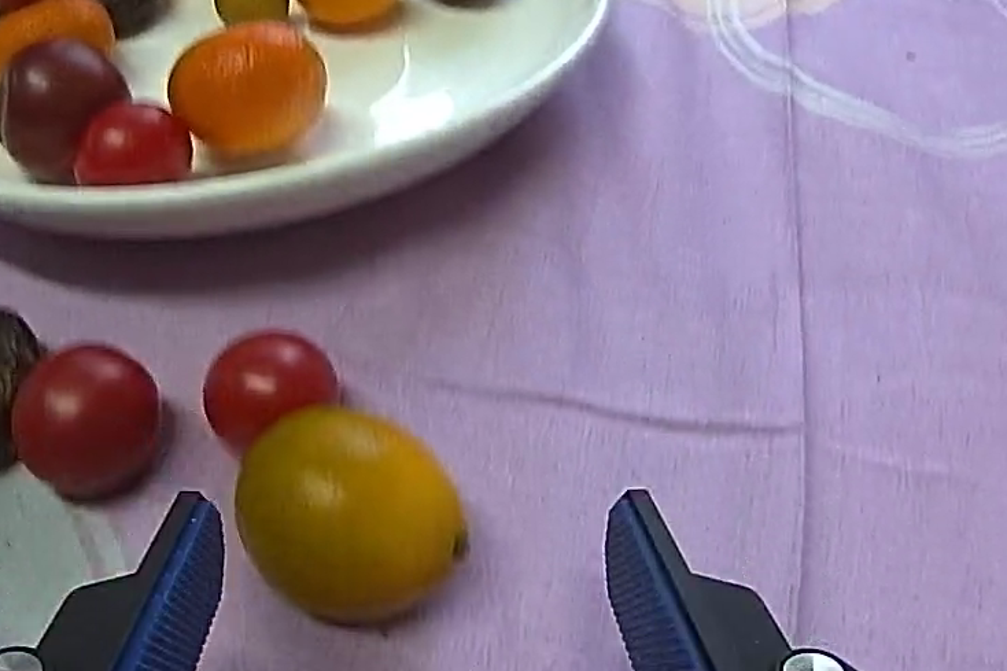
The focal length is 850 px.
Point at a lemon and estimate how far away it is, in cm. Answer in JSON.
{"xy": [347, 509], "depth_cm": 13.6}
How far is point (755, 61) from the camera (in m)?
0.273
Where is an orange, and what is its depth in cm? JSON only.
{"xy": [249, 88], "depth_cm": 20.7}
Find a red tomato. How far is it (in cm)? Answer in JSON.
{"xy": [264, 379], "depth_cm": 16.5}
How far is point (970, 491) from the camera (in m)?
0.159
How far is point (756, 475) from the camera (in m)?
0.170
